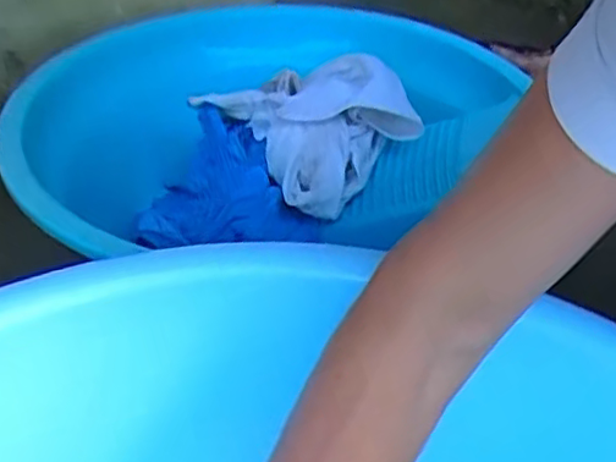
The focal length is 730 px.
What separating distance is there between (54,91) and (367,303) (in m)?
0.492

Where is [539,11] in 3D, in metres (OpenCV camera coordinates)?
(0.382, -0.362, 1.194)

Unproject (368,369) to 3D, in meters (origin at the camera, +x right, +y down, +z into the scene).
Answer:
(0.026, 0.060, 0.314)

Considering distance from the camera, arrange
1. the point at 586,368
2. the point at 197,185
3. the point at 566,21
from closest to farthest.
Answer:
the point at 586,368 → the point at 197,185 → the point at 566,21

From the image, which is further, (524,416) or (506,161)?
(524,416)

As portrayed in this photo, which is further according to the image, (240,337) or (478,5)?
(478,5)

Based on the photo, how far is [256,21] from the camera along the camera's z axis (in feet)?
2.813

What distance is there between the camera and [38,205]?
525 millimetres

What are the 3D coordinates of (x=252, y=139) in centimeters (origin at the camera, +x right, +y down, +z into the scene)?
(-5.3, -8.8, 70.3)

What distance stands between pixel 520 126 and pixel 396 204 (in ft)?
1.145

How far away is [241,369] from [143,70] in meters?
0.453

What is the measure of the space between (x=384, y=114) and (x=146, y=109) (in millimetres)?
310

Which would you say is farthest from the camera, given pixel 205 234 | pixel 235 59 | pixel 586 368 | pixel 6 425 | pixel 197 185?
pixel 235 59

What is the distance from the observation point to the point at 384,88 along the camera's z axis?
649mm

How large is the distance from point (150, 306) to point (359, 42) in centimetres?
53.1

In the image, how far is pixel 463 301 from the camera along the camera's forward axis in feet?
1.027

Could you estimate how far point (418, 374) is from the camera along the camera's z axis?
1.053 feet

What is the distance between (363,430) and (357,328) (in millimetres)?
45

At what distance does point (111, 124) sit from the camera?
80.5cm

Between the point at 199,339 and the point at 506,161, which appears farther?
the point at 199,339

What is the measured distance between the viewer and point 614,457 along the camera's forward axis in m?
0.379

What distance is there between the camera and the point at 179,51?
84.2 cm

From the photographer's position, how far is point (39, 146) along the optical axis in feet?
2.439
